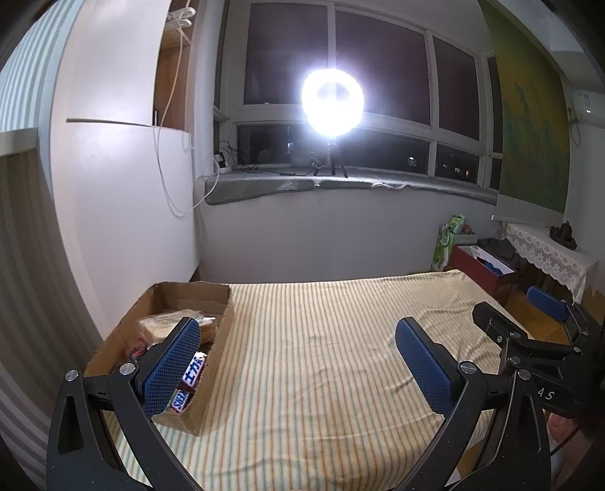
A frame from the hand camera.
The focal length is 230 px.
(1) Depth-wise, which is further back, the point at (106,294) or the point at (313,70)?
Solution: the point at (313,70)
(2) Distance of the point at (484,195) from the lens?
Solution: roughly 93.0 cm
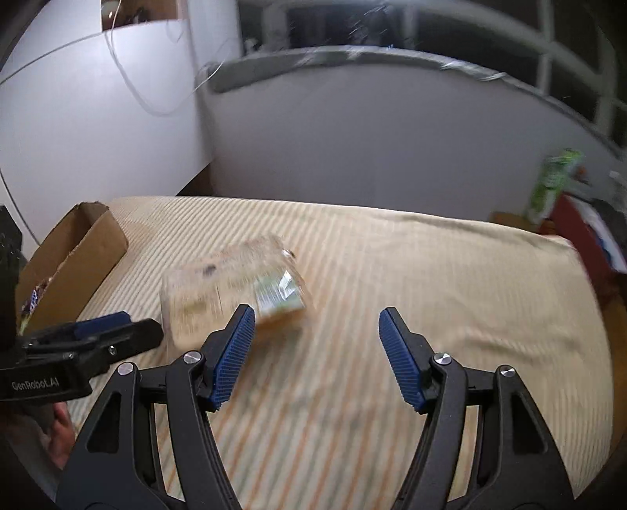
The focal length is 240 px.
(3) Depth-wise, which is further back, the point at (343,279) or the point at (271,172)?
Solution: the point at (271,172)
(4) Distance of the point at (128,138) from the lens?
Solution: roughly 38.9 cm
